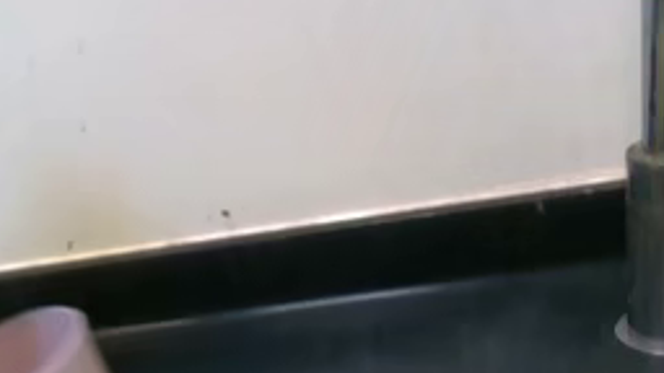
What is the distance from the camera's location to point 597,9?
0.48 metres

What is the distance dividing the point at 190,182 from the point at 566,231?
0.22 metres

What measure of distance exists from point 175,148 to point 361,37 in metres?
0.12

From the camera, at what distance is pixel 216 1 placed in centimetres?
47.9

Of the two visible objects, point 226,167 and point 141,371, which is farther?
point 226,167

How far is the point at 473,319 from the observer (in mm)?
461

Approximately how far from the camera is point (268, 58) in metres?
0.49

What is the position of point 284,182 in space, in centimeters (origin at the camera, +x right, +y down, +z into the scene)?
(-2.9, -0.1, 50.7)

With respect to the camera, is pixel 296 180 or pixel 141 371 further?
pixel 296 180

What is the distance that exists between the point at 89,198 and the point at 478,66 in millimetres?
240

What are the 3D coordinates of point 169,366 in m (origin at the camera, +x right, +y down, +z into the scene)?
(-0.092, 0.102, 0.468)

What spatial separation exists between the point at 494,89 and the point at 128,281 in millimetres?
242

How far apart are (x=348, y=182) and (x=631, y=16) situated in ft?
0.58

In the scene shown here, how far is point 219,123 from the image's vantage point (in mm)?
498

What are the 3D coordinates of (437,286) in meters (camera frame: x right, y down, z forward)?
(0.061, 0.059, 0.501)

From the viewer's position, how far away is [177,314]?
0.52 metres

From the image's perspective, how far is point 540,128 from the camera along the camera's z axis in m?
0.50

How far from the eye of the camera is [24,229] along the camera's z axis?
0.52 m

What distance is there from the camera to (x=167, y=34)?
0.48m

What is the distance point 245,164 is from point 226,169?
1.1cm

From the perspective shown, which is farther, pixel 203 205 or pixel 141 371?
pixel 203 205
